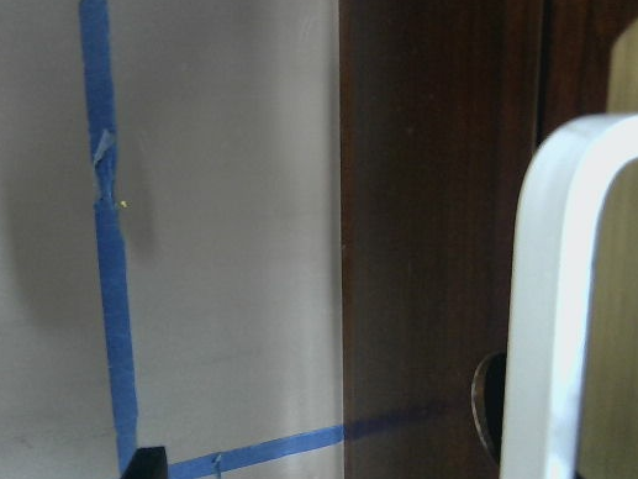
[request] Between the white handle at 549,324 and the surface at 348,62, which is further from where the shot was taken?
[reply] surface at 348,62
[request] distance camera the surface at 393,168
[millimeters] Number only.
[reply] 218
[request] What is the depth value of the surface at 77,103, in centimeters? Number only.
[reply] 20.8
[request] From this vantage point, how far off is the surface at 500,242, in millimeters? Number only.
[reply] 171
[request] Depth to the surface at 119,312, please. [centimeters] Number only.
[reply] 22.6
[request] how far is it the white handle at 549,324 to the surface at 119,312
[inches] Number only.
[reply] 6.7
